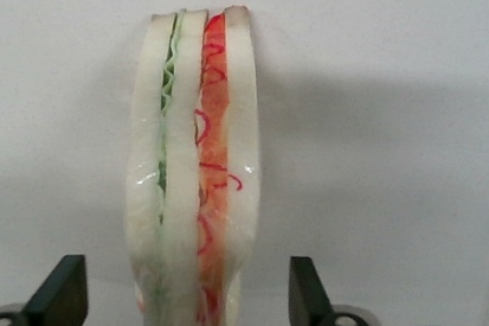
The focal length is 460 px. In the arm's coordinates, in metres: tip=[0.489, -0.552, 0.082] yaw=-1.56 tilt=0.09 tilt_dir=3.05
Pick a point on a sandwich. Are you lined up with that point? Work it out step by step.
Sandwich: at (194, 189)
Going straight down, the gripper lands at: (190, 271)
Offset right in the image ≈ 0.001 m
Offset up in the image ≈ 0.030 m
Image right, in the arm's axes = (cos(yaw), sin(yaw)) = (cos(-1.56), sin(-1.56)) = (0.011, -1.000)
Image up, in the arm's axes = (-sin(yaw), cos(yaw)) = (1.000, 0.011)
Move = offset right × image right + offset up × image up = 0.001 × (0.011, -1.000) + 0.030 × (1.000, 0.011) = (0.030, -0.001) m
Goal = tip + move = (0.489, -0.552) + (0.030, -0.001) = (0.519, -0.553) m
Length of the move = √(0.030² + (-0.001)²) = 0.030 m
Lined up (within 0.02 m)? 0.030 ≥ 0.02, so no
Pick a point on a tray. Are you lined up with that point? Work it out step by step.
Tray: at (412, 12)
Going straight down, the gripper lands at: (190, 271)
Offset right in the image ≈ 0.101 m
Offset up in the image ≈ 0.088 m
Image right, in the arm's axes = (cos(yaw), sin(yaw)) = (cos(-1.56), sin(-1.56)) = (0.011, -1.000)
Image up, in the arm's axes = (-sin(yaw), cos(yaw)) = (1.000, 0.011)
Move = offset right × image right + offset up × image up = 0.101 × (0.011, -1.000) + 0.088 × (1.000, 0.011) = (0.089, -0.100) m
Goal = tip + move = (0.489, -0.552) + (0.089, -0.100) = (0.578, -0.652) m
Length of the move = √(0.089² + (-0.100)²) = 0.134 m
Lined up (within 0.02 m)? 0.134 ≥ 0.02, so no
